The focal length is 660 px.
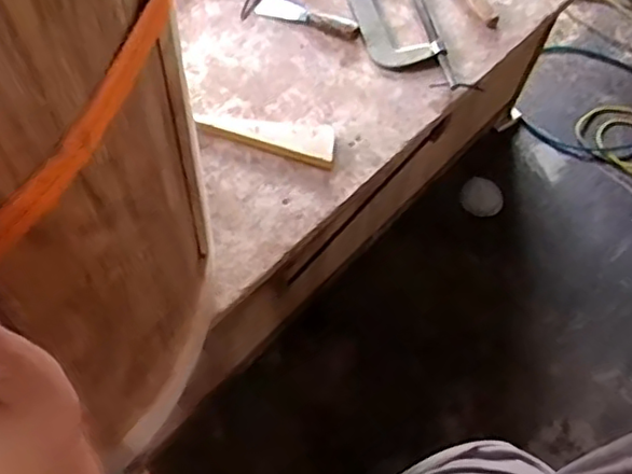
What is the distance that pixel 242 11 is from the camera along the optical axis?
0.968 meters

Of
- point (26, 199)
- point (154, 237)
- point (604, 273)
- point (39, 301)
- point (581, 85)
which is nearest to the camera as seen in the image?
point (26, 199)

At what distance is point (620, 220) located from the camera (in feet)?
5.878

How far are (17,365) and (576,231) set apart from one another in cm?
172.8

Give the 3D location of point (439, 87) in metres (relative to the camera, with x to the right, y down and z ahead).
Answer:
(0.164, -0.200, 0.919)

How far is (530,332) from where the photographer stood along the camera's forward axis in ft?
5.527

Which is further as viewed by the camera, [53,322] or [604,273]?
[604,273]

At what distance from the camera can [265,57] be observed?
3.119 feet

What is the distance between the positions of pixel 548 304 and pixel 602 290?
133mm

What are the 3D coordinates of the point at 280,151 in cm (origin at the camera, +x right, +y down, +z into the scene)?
(-4.6, -11.0, 85.7)

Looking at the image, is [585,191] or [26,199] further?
[585,191]

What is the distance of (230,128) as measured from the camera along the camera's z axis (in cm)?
85.3

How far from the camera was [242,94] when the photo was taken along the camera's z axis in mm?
923

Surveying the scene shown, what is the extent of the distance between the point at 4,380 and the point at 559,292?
1.626 m

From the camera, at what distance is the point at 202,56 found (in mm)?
942

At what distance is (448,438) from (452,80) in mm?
1020

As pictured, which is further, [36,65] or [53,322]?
[53,322]

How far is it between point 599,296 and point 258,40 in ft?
3.767

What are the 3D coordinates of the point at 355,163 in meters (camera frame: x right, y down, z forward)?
(0.049, -0.094, 0.862)

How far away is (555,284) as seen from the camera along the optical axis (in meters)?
1.710

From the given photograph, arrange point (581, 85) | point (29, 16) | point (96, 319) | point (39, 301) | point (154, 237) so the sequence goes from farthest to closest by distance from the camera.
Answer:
point (581, 85) → point (154, 237) → point (96, 319) → point (39, 301) → point (29, 16)

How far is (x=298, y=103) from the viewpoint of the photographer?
2.990ft

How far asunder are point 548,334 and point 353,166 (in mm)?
1024
